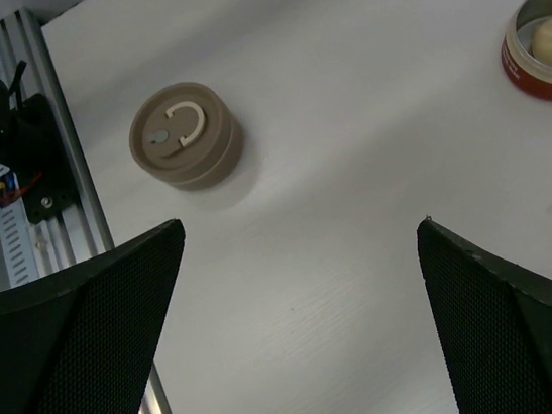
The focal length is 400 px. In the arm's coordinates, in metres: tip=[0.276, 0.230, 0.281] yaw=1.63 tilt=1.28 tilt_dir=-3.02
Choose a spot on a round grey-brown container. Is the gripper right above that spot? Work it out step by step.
Round grey-brown container: pixel (185, 140)
Going straight down, the gripper lands at: (356, 298)
Offset right in the picture ≈ -0.172 m
Offset up in the picture ≈ 0.160 m
Picture right, in the arm's axes = (cos(yaw), sin(yaw)) = (cos(1.63), sin(1.63)) = (-0.059, 0.998)
Picture up, in the arm's axes = (-sin(yaw), cos(yaw)) = (-0.998, -0.059)
Move = offset right · picture right + offset up · picture up = -0.172 · (-0.059, 0.998) + 0.160 · (-0.998, -0.059) = (-0.150, -0.181) m
Target = tip + move = (0.276, 0.230) + (-0.150, -0.181) = (0.126, 0.049) m
Distance to move = √((-0.150)² + (-0.181)²) = 0.235 m
Lined up (within 0.02 m)? 0.235 ≥ 0.02, so no
